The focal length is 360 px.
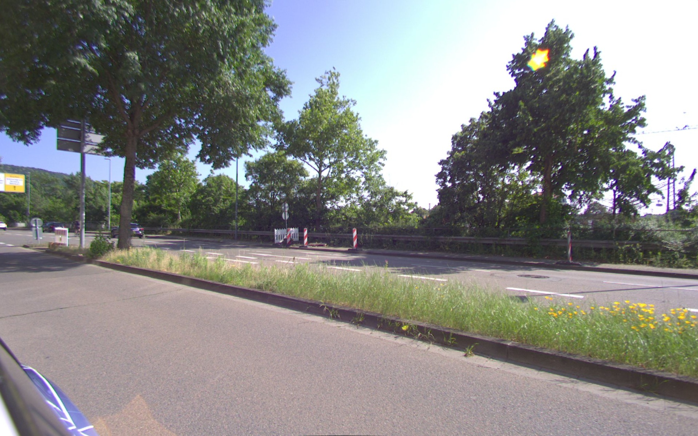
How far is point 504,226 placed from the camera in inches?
829

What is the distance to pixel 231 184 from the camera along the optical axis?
39.6 m

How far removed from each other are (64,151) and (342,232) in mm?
15845

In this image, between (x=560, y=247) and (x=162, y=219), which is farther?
(x=162, y=219)

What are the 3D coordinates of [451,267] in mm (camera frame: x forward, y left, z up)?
(13836, -4106, -1873)

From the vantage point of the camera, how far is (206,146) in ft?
60.5

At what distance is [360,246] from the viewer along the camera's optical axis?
22.6m

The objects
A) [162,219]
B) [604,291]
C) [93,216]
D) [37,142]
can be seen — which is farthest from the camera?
[93,216]

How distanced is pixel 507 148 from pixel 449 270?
7.61m

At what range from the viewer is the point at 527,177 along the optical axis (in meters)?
20.9

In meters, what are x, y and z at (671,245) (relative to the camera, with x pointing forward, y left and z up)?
(13.07, -11.82, -1.00)

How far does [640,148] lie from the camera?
15.2m

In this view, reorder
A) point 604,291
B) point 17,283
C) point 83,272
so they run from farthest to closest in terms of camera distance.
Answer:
point 83,272
point 17,283
point 604,291

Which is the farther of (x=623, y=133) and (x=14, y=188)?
(x=14, y=188)

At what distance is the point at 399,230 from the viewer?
21721 mm

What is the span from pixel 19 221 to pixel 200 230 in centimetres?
6179

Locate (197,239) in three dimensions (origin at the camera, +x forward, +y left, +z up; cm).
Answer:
(3716, 1497, -225)

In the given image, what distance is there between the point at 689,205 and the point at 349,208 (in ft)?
64.2

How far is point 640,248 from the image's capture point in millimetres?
13696

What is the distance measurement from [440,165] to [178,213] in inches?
1346

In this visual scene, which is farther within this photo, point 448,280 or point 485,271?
point 485,271

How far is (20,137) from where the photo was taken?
13384 mm

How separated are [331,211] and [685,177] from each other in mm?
22478
